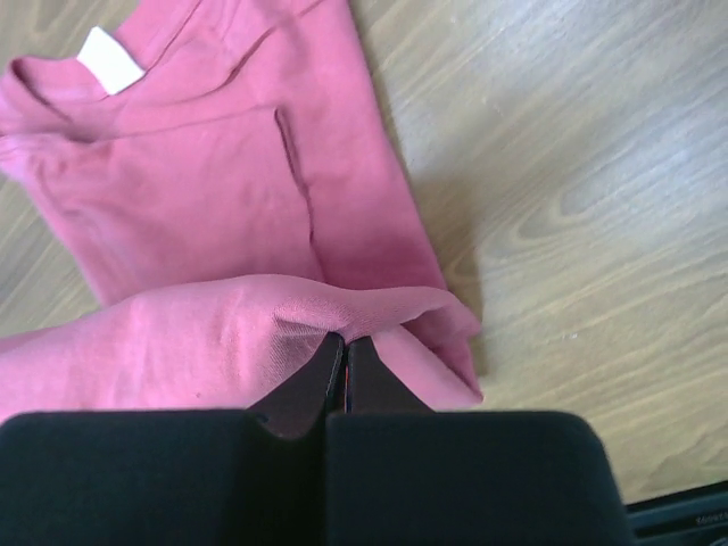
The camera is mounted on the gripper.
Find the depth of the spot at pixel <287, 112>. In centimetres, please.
Close to 25.3 centimeters.

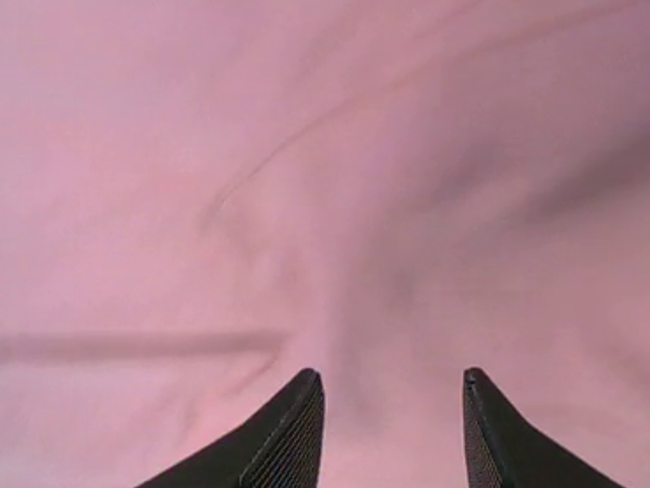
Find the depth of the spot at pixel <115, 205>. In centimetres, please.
Close to 26.0 centimeters.

